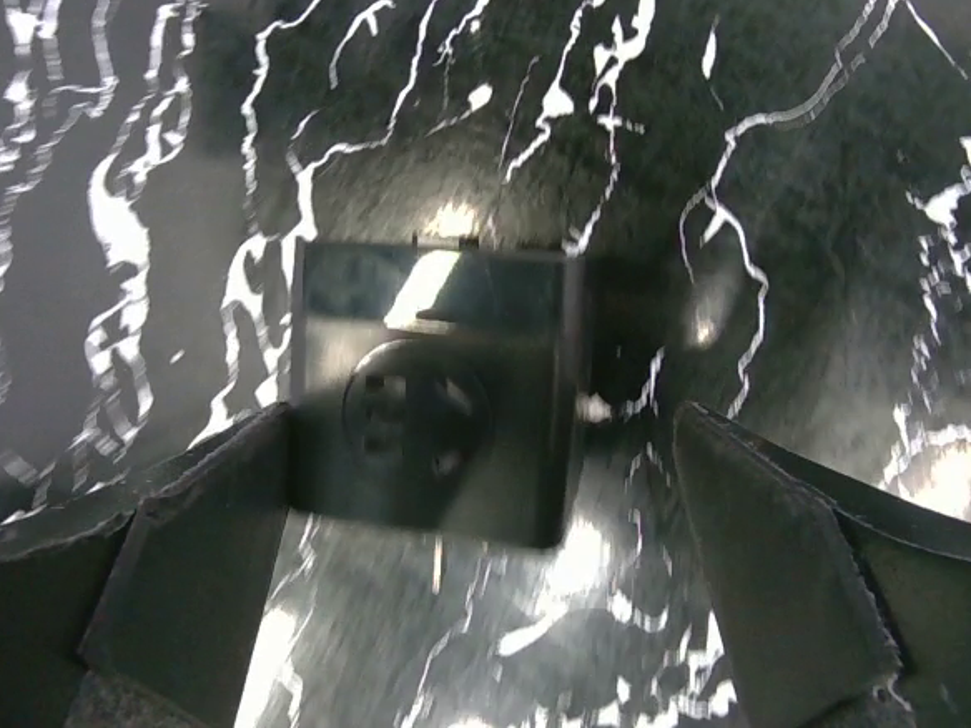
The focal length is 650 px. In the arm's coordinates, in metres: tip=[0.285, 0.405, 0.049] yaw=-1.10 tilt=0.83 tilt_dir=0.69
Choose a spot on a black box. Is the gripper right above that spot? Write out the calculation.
Black box: pixel (436, 404)
Where the gripper would land: (484, 421)
Error right in the picture ≈ -0.004 m
Error up in the picture ≈ 0.009 m
Picture right, in the arm's axes = (cos(yaw), sin(yaw)) = (cos(-1.10), sin(-1.10)) = (0.454, -0.891)
Picture up, in the arm's axes = (-sin(yaw), cos(yaw)) = (0.891, 0.454)
Move = error right × picture right + error up × picture up = -0.004 × (0.454, -0.891) + 0.009 × (0.891, 0.454) = (0.006, 0.008) m
Target = tip + move = (0.285, 0.405) + (0.006, 0.008) = (0.291, 0.413) m
Distance to move = √(0.006² + 0.008²) = 0.010 m
Lined up (within 0.02 m)? 0.010 < 0.02, so yes
